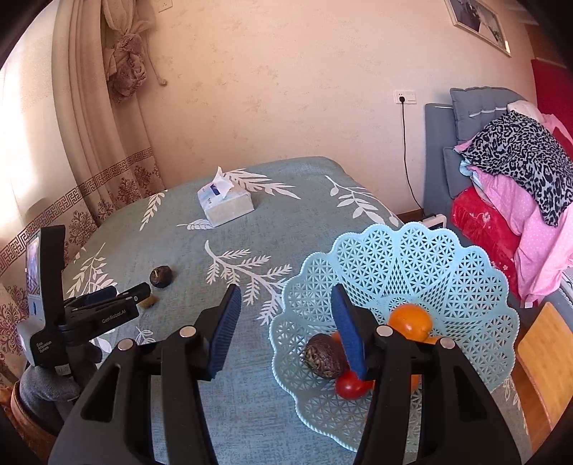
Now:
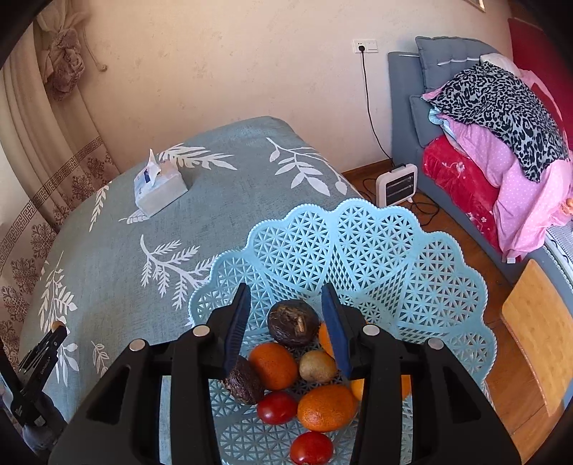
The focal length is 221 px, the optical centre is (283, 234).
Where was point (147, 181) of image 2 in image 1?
[216, 194]
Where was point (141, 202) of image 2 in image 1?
[210, 211]
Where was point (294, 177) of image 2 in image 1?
[354, 210]
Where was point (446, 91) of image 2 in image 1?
[476, 143]
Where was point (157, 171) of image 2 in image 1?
[230, 187]
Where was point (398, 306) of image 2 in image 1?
[443, 305]
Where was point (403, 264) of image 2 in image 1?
[447, 273]
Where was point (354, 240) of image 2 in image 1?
[410, 255]
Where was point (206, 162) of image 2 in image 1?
[269, 188]
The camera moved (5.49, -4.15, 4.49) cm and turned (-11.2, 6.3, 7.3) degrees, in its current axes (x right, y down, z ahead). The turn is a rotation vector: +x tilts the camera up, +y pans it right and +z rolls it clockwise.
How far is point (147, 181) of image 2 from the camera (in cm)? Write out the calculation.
In image 1: (216, 194)
Lens distortion: too large to triangulate
Depth: about 33.3 cm
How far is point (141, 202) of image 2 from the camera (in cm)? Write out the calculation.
In image 1: (210, 211)
Lens distortion: too large to triangulate
Depth: about 31.6 cm
